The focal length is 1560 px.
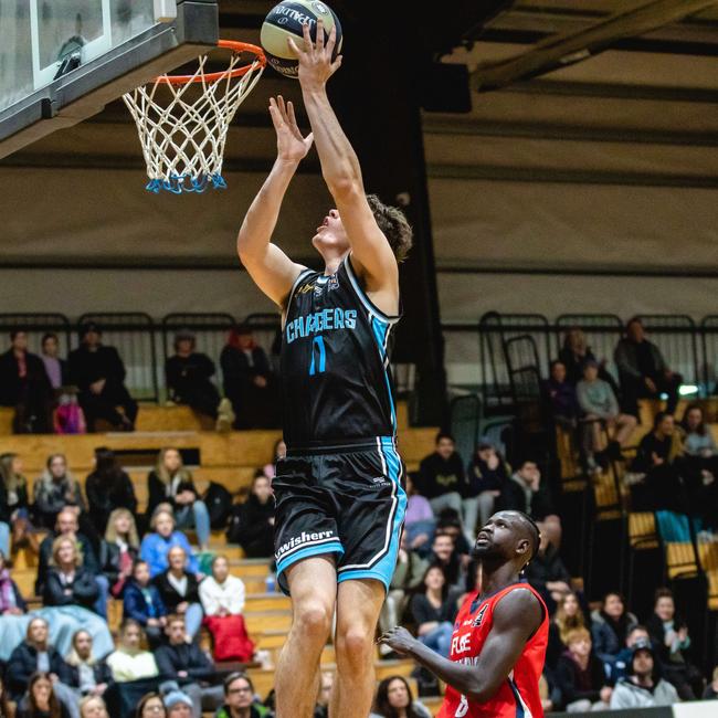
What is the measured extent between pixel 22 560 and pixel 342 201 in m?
10.7

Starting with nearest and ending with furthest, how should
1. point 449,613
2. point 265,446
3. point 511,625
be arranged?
point 511,625
point 449,613
point 265,446

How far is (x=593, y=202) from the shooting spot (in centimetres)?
2295

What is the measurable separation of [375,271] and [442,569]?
9999 mm

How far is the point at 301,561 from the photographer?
636 centimetres

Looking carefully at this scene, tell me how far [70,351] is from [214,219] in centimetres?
318

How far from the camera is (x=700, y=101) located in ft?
75.8

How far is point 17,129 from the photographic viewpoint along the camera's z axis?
273 inches

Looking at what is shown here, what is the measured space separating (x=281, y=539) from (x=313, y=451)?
0.40m

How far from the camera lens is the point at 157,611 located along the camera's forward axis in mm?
15086

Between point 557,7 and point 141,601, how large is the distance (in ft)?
31.3

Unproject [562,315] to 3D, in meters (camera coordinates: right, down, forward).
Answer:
(2.93, -0.63, 22.38)

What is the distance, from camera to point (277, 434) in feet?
63.7

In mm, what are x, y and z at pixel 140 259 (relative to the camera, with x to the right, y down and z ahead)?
(-2927, -1341, 20891)

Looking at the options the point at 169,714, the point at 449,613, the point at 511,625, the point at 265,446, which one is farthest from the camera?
the point at 265,446

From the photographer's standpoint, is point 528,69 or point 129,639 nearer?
point 129,639

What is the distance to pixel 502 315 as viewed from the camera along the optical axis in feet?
72.2

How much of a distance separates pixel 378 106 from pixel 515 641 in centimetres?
1236

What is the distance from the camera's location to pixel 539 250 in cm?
2255

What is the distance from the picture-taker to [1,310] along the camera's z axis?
20125 millimetres

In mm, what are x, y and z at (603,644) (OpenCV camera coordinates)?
(2597, 3031, 16531)

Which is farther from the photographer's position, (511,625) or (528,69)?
(528,69)

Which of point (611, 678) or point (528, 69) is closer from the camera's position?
point (611, 678)
